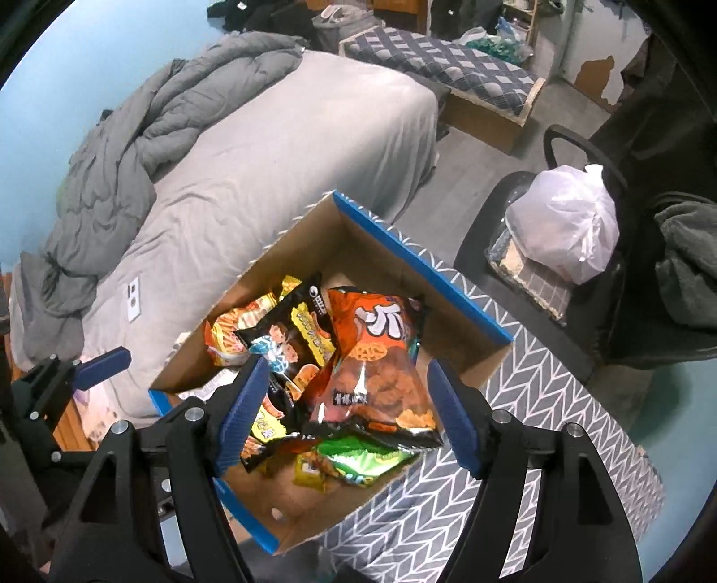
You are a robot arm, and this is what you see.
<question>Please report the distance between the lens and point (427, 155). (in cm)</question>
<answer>103.6</answer>
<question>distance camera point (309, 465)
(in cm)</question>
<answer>26.6</answer>
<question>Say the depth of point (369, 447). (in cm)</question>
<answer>17.9</answer>
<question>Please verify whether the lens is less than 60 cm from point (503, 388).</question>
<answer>yes</answer>
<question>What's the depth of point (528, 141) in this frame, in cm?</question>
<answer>118.1</answer>
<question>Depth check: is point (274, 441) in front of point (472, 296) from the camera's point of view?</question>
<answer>yes</answer>
